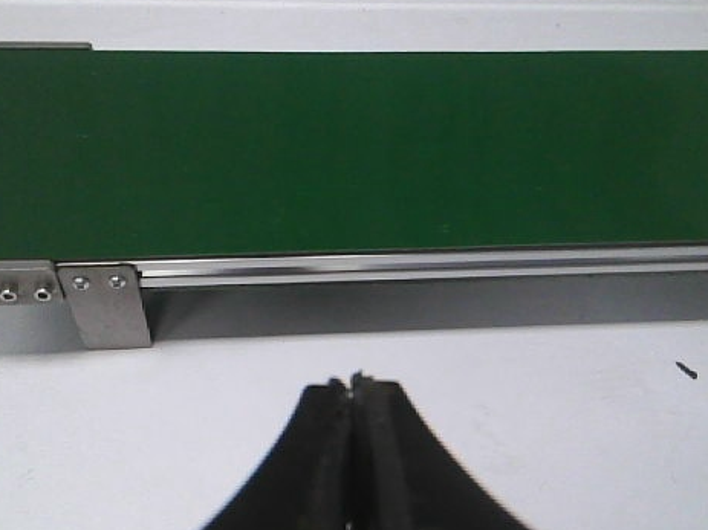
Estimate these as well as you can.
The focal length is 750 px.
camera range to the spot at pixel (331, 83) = 43.5 centimetres
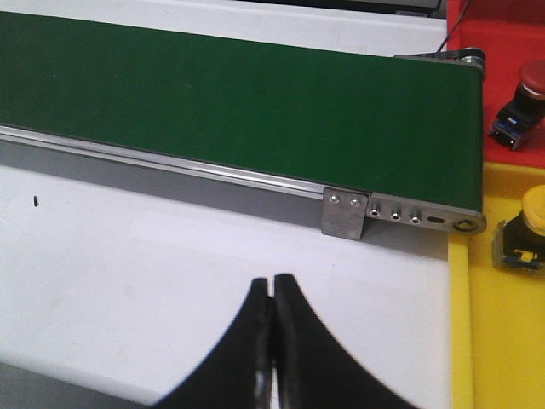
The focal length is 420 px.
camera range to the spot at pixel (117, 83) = 38.6 centimetres
